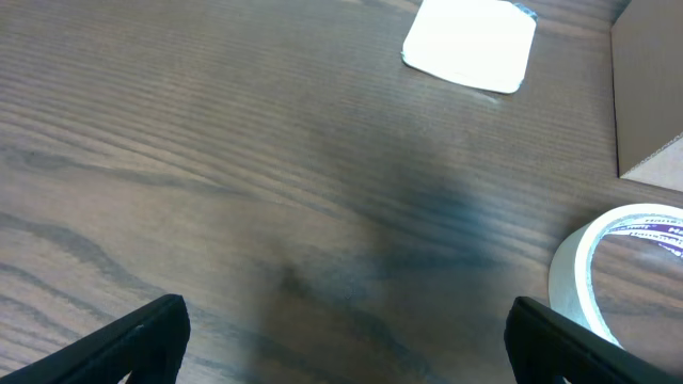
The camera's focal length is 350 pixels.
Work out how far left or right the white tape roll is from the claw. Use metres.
Right: 0.153 m
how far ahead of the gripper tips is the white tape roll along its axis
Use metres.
0.076 m
